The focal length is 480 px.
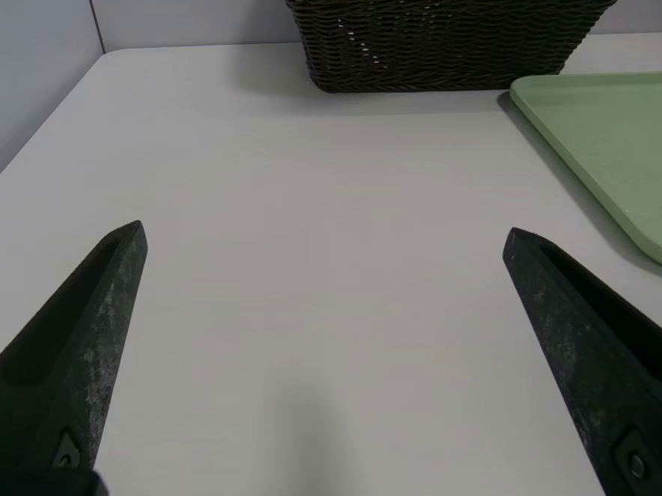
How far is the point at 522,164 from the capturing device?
36.9 cm

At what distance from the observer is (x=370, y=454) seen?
7.60 inches

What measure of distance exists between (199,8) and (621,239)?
496 mm

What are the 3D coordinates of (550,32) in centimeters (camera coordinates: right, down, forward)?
(18.6, -18.4, 42.9)

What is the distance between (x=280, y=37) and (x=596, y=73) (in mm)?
343

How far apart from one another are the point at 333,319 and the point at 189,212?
133mm

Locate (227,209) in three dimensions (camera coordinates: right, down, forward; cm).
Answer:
(-7.0, -2.6, 31.9)

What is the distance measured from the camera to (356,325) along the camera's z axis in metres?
0.245

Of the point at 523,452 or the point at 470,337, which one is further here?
the point at 470,337

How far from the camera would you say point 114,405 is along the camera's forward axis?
20.5 cm

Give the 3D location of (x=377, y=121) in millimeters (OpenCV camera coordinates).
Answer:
(39, -109, 423)

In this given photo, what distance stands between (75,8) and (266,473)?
0.541 metres

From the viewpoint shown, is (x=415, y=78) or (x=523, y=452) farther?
(x=415, y=78)

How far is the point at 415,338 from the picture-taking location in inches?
9.44

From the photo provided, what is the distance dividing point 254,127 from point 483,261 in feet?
0.749

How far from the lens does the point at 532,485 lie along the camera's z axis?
18.7 centimetres

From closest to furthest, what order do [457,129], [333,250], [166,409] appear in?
[166,409]
[333,250]
[457,129]

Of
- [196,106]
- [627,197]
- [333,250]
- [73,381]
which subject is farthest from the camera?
[196,106]

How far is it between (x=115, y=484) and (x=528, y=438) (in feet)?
0.544

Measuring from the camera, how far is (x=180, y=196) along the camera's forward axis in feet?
1.086

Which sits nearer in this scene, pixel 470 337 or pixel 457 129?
pixel 470 337

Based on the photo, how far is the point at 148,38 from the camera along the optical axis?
571 mm

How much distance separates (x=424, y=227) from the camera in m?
0.308
